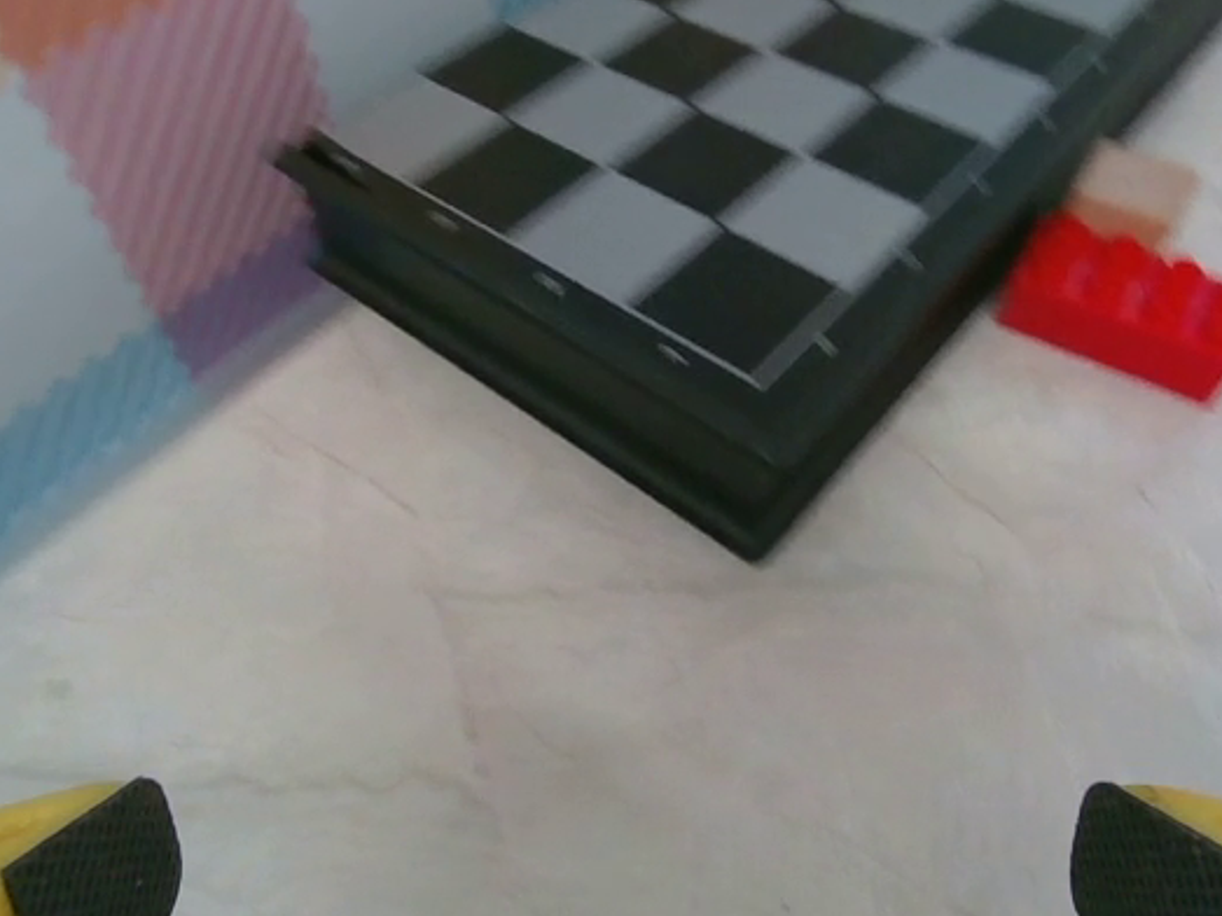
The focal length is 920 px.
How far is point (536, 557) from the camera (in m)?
0.233
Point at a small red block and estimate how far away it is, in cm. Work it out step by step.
Position in the image: (1094, 297)
Opposite edges: (1110, 365), (1152, 254)
Size in pixels = sqrt((1152 - 1110)^2 + (365 - 254)^2) = 119 px
Physical size ≈ 3.5 cm
Distance from the camera = focal length * physical size / size in pixels = 920 * 3.5 / 119 = 27.1 cm
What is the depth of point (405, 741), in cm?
20.5
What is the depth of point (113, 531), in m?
0.240
